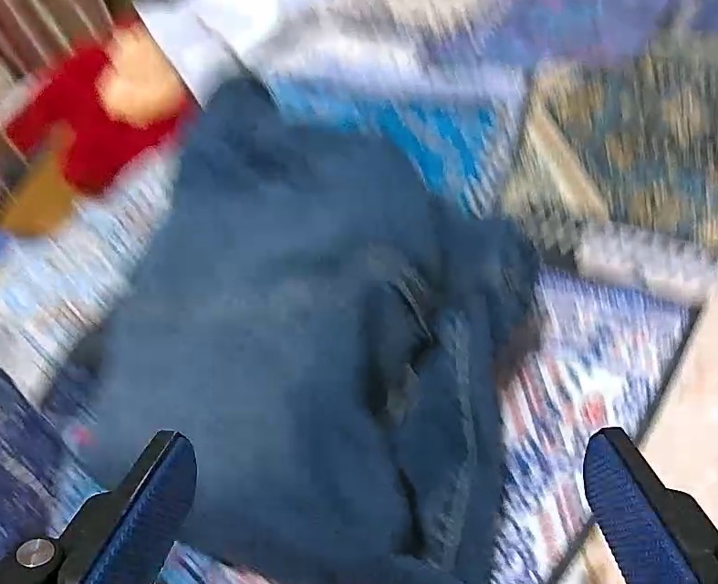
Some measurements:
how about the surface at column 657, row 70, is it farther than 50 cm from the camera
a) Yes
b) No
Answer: b) No
